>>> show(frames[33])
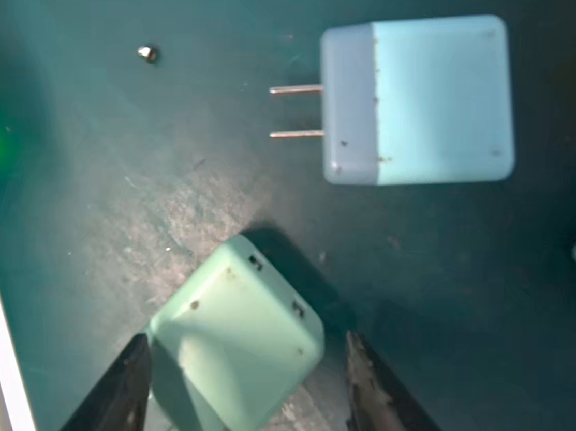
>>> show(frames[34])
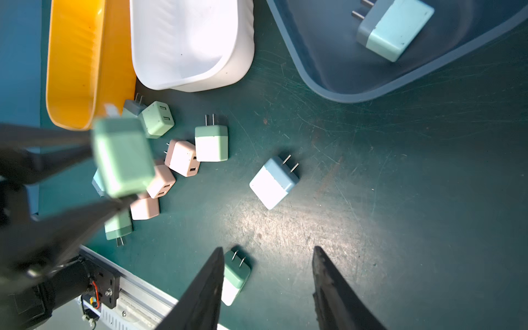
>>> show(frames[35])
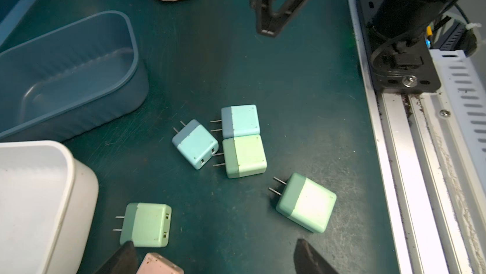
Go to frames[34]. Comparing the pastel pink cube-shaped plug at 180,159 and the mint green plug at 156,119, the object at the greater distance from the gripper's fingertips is the mint green plug.
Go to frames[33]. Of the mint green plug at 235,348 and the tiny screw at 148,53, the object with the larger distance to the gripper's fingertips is the tiny screw.
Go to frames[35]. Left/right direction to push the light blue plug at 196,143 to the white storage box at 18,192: left.
